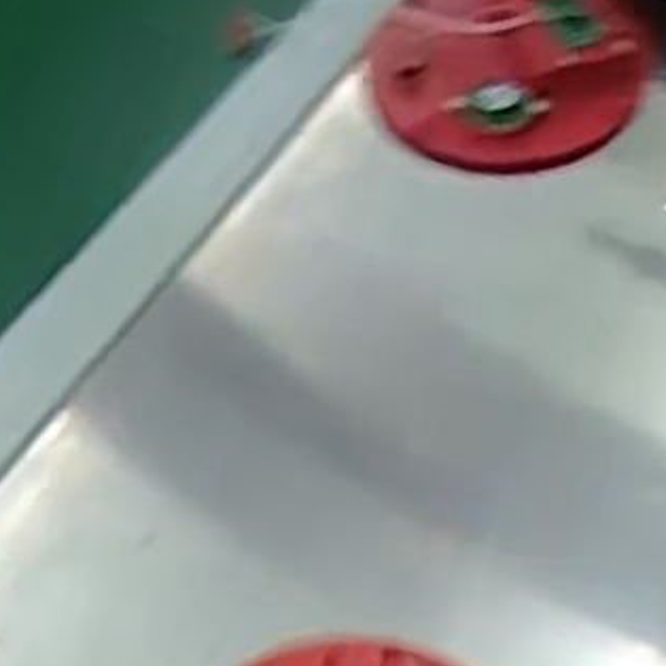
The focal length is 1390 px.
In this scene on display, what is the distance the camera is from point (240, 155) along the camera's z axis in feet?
2.106

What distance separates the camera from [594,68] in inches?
22.51

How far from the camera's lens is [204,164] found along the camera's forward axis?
0.640 metres

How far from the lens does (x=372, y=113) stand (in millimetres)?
583

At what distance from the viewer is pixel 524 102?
0.567 metres

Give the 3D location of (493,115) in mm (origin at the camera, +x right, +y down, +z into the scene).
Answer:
(66, -89, 565)

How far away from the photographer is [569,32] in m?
0.584

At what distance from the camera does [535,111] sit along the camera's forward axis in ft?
1.864

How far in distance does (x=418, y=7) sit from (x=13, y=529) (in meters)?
0.287

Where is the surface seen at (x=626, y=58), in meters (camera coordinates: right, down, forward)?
(0.123, -0.115, 0.569)

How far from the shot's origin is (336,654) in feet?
1.412

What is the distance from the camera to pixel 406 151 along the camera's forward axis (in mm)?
582

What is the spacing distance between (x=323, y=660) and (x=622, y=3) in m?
0.313

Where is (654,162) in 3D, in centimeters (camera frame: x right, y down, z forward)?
(13.2, -7.0, 56.2)
